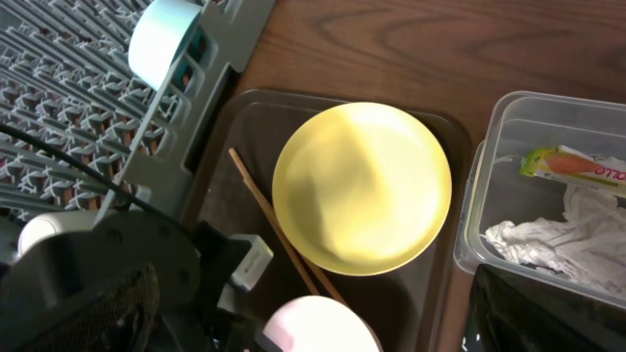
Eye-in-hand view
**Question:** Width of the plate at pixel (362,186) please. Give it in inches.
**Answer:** ~7in

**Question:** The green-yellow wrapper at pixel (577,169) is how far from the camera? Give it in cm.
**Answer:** ~28cm

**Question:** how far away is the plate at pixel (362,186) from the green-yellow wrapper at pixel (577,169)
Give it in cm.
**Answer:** ~19cm

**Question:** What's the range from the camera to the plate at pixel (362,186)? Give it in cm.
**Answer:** ~35cm

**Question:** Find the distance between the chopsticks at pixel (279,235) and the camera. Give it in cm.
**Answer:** ~36cm

